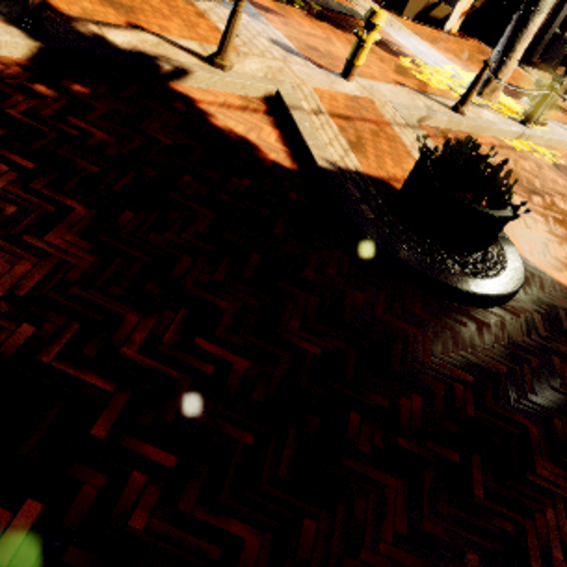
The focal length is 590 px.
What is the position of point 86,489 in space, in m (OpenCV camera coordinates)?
(-0.87, 0.92, 2.59)

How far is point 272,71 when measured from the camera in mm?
7441

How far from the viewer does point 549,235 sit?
7.45 meters

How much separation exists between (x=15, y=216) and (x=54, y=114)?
4.85 ft

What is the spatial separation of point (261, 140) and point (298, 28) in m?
4.29

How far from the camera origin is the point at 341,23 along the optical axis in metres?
11.1

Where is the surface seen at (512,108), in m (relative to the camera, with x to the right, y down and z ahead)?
(4.34, -3.27, 11.41)

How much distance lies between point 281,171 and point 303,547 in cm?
379

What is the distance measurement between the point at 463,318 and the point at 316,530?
107 inches

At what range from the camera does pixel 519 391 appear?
4534 mm

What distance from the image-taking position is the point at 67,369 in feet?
9.99

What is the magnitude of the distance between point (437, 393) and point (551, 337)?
192 cm

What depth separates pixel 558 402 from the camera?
4.64 m

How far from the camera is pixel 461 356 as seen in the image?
15.1 ft

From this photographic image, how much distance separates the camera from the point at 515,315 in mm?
5460

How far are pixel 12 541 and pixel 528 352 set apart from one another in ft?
13.8

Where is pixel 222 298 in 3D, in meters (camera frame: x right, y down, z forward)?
(-0.41, 0.11, 3.97)

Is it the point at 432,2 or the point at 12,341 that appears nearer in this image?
the point at 12,341

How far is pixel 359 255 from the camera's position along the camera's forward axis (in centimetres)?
515
